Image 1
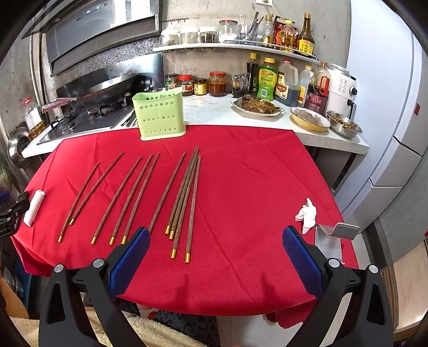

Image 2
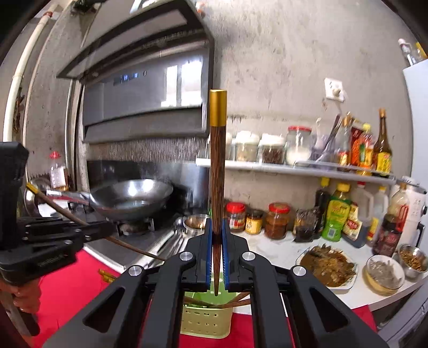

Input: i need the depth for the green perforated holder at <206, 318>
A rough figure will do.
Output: 0.20 m
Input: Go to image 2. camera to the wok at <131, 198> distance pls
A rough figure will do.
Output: 0.71 m
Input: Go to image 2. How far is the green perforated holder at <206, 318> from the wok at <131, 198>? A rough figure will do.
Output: 0.65 m
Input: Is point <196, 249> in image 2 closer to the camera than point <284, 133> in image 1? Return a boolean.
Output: True
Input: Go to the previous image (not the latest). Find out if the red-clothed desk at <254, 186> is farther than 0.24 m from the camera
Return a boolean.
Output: True
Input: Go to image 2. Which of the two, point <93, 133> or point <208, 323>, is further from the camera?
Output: Point <93, 133>
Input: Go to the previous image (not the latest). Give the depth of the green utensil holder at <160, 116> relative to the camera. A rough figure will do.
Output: 0.42 m
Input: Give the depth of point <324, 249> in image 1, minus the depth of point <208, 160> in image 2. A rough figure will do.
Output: -0.32 m
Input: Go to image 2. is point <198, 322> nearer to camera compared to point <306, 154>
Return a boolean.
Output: True
